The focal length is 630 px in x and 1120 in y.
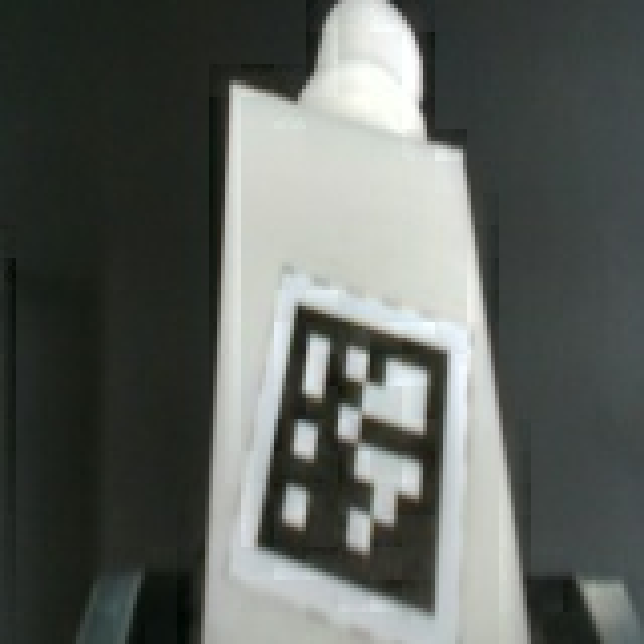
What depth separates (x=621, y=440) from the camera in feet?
0.61

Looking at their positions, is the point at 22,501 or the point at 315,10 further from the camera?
the point at 315,10

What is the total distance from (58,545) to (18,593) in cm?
1.3

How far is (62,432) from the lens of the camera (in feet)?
0.64

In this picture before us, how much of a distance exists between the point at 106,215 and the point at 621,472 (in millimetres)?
165

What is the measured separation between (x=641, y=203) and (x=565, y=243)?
0.03 metres

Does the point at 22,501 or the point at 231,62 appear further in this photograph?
the point at 231,62

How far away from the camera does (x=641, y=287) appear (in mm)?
196

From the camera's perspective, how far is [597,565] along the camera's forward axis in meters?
0.18

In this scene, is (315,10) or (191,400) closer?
(191,400)

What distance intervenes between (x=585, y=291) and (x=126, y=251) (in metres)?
0.14

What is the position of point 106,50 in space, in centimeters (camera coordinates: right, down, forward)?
(-7.6, -5.4, 22.1)

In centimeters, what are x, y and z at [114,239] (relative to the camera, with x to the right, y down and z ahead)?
(-6.8, -1.5, 20.7)

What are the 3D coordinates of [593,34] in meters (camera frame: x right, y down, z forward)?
(0.091, -0.054, 0.214)

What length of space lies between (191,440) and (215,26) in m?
0.08

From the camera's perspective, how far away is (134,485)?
7.54 inches

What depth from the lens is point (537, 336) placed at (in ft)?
0.64

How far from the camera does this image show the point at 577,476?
0.18 meters

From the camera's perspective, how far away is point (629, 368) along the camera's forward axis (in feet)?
0.63

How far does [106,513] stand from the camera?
19.0 centimetres
